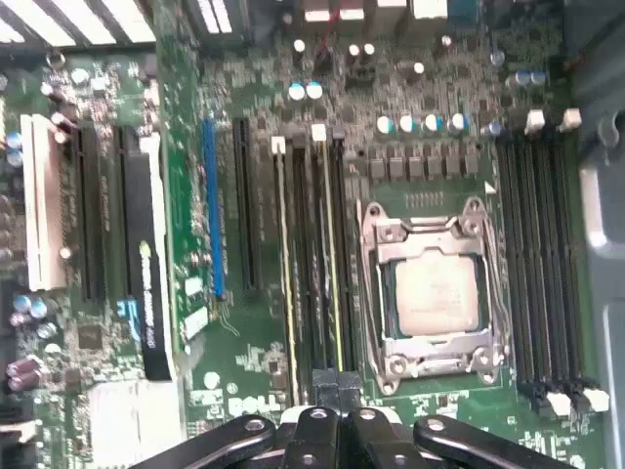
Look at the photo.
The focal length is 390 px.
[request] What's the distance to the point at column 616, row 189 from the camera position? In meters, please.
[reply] Roughly 0.200 meters from the viewpoint.
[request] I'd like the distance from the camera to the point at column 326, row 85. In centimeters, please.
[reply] Approximately 21.1 centimeters.
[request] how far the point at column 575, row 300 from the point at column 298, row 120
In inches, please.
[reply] The distance is about 7.2 inches.
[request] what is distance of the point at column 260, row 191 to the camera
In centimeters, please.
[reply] It's about 20.6 centimeters away.
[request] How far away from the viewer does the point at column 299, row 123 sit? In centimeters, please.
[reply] Roughly 20.9 centimeters.
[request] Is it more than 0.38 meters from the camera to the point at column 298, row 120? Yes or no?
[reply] no
